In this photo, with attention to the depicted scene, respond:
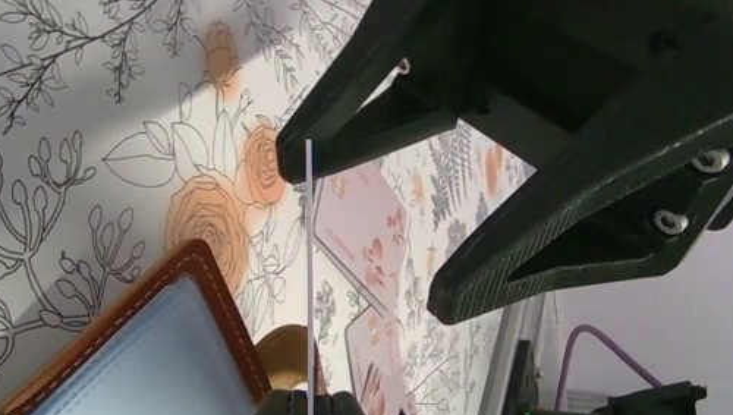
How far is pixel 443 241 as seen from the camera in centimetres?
39.6

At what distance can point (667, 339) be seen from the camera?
2.615ft

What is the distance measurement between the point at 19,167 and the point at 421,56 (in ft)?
0.366

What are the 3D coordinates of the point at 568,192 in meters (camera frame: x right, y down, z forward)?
(0.038, -0.003, 0.126)

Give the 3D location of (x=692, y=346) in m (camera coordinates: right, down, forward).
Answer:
(0.381, 0.164, 0.789)

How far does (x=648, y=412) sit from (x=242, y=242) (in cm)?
38.5

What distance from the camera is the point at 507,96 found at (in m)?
0.191

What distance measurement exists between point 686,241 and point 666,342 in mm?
715

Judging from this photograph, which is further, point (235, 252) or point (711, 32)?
point (235, 252)

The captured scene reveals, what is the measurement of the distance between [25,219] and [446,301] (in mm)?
86

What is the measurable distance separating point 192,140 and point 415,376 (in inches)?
8.21

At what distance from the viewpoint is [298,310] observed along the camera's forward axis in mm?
225

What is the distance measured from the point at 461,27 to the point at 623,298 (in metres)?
0.693

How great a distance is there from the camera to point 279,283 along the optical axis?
8.36 inches

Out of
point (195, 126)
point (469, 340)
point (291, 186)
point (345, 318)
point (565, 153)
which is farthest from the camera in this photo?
point (469, 340)

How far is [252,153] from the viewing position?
200 mm

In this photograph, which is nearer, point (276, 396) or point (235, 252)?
point (276, 396)

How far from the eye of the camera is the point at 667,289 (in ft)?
2.512

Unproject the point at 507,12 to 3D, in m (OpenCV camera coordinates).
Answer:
(0.039, -0.055, 0.181)

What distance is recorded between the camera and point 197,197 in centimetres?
17.4

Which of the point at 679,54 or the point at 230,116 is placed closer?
the point at 679,54

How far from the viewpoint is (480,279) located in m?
0.126

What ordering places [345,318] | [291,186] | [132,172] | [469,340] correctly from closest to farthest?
[132,172]
[291,186]
[345,318]
[469,340]
